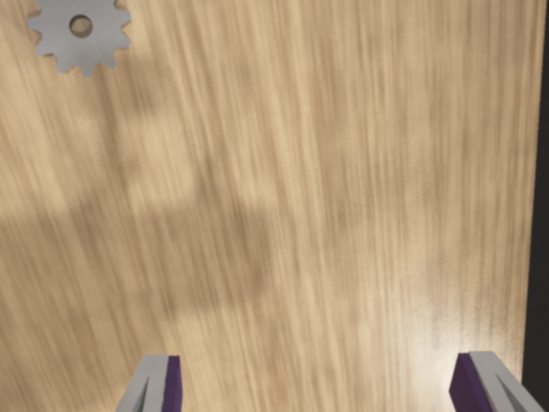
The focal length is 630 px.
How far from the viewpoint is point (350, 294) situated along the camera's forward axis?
1.581 feet

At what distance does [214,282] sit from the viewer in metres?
0.438

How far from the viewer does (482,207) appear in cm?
48.9

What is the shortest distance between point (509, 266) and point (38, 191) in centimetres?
37.3

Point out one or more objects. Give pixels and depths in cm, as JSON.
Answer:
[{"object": "gear", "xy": [72, 40], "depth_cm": 32.4}]

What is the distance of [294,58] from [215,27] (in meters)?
0.054

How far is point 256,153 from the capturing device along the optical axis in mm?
408

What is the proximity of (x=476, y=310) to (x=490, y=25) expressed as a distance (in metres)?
0.235

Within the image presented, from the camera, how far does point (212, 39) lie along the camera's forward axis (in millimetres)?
369

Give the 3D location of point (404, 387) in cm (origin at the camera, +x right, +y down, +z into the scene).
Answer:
(11.2, 15.6, 54.3)

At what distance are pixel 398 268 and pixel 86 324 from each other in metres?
0.235

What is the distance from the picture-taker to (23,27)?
334 millimetres

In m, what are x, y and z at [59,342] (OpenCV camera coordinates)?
(-0.145, 0.092, 0.417)

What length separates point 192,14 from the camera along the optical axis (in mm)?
360

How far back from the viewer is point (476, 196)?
0.482 metres
